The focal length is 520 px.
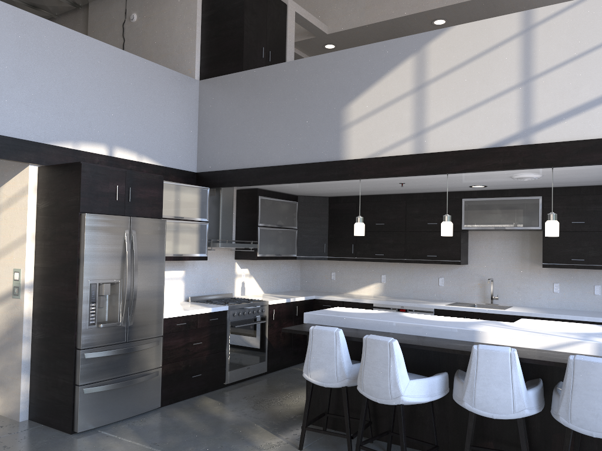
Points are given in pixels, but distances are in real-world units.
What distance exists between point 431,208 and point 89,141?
4078 millimetres

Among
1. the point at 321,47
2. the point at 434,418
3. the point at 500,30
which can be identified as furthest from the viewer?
the point at 321,47

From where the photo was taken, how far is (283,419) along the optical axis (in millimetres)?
4633

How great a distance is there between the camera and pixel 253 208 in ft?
21.7

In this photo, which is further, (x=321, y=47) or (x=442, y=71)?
(x=321, y=47)

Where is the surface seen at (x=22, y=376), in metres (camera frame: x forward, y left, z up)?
(4.44, 2.37, -1.22)

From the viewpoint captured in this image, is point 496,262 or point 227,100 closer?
point 227,100

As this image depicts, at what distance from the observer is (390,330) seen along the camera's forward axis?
415 centimetres

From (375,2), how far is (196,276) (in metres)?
4.38

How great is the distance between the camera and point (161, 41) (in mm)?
6540

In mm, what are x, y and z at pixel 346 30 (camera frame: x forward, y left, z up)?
(7336, -641, 2856)

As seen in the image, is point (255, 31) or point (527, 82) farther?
point (255, 31)

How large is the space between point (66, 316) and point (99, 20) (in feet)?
15.7

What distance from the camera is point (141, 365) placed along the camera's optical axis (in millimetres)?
4640

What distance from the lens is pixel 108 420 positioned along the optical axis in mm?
4345

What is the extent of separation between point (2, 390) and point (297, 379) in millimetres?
3004

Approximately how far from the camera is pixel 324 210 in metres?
7.45

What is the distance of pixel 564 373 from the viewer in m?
3.47

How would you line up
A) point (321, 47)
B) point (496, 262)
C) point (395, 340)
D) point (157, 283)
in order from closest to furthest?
point (395, 340)
point (157, 283)
point (496, 262)
point (321, 47)

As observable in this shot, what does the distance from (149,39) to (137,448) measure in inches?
197

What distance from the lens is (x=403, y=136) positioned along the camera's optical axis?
4762 millimetres

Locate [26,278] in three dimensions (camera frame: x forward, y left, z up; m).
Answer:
(4.47, 2.35, -0.39)

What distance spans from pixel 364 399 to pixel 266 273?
3912mm
